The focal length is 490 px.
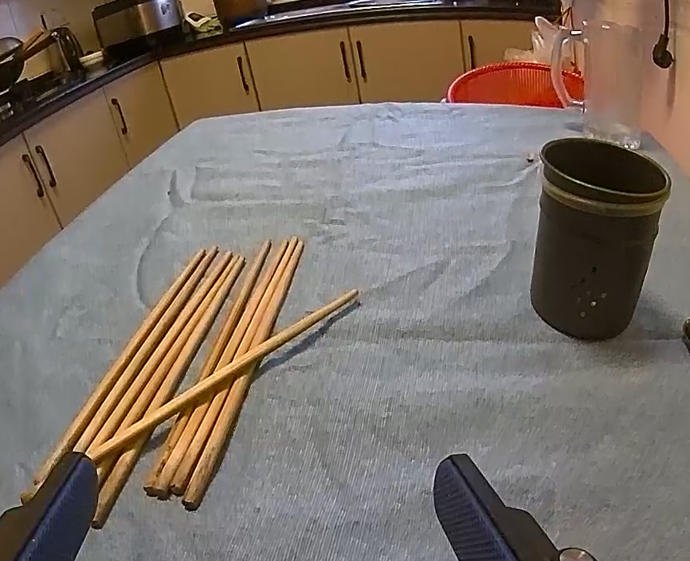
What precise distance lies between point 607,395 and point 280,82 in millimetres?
1611

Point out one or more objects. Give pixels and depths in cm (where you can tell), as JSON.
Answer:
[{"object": "dark empty utensil cup", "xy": [597, 235], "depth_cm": 23.7}, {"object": "red basket", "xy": [503, 84], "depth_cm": 101.4}, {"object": "table", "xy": [395, 411], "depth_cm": 24.7}, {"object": "clear jug", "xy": [609, 81]}]

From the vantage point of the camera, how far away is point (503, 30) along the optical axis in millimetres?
1362

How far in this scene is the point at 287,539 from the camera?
0.189m

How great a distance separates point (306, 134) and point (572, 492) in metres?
0.538

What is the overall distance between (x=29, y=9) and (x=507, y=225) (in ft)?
6.880

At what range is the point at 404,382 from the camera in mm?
263

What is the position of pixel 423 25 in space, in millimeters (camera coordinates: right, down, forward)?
(279, -819, 1413)

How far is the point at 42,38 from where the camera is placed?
1.143 m

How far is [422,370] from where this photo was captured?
26.9 centimetres

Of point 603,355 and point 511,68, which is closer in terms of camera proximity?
point 603,355

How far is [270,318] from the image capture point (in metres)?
0.313

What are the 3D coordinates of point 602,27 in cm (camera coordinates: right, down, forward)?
(31.3, -29.7, 46.0)

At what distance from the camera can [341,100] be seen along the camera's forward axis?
1624 mm

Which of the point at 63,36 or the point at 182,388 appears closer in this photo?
the point at 182,388

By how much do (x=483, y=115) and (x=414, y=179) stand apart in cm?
23.8

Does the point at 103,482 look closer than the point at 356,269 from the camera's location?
Yes

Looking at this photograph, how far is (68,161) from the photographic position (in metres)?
1.204
